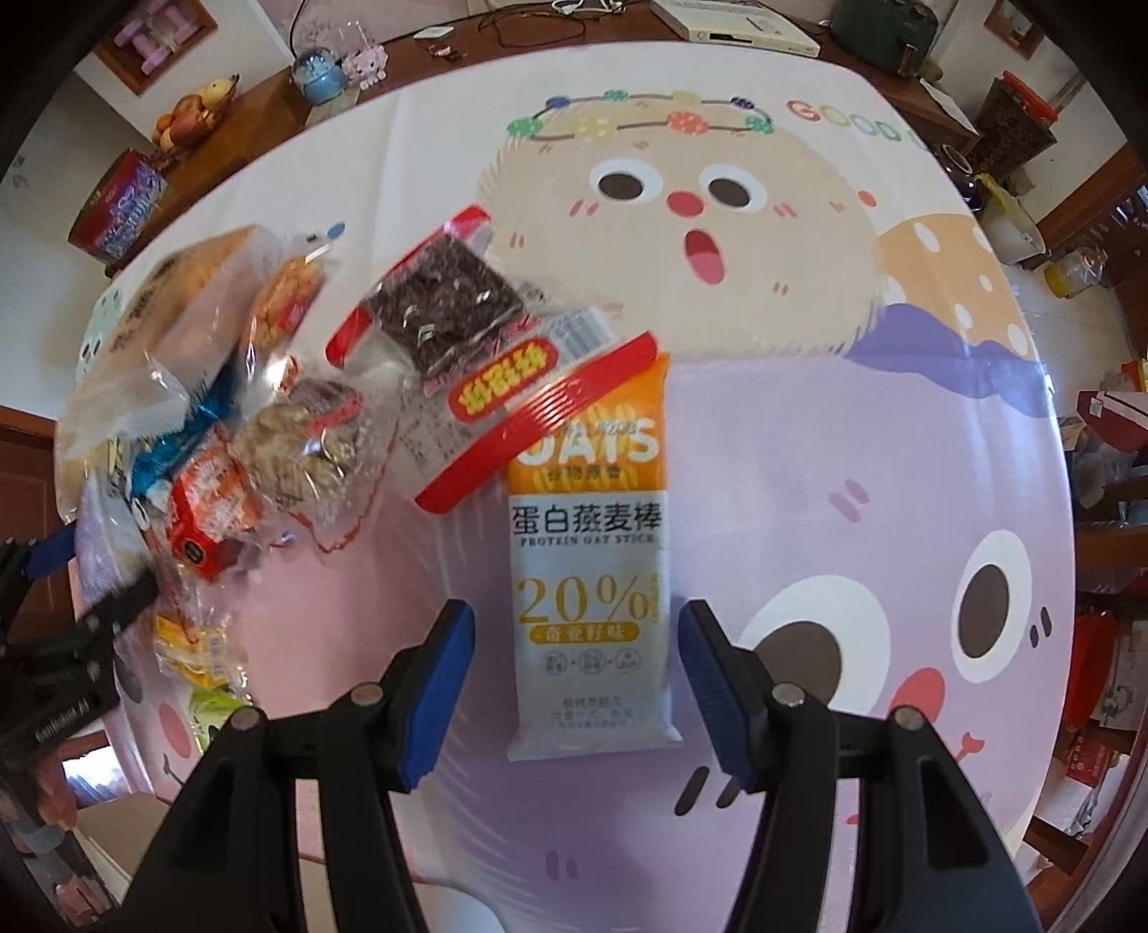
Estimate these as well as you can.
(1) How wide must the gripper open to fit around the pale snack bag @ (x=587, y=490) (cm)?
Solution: 4.1 cm
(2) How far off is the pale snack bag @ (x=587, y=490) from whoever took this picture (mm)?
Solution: 113 mm
